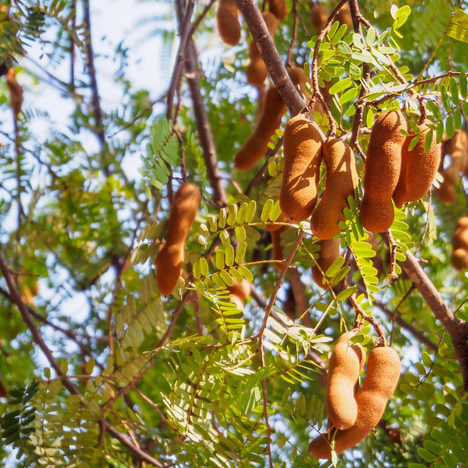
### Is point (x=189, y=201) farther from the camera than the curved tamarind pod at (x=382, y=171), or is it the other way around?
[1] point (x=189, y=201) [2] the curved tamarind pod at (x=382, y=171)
1

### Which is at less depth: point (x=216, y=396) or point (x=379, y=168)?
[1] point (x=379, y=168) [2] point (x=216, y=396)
1

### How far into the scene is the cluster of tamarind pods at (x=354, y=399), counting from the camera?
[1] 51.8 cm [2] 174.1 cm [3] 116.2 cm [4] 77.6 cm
4

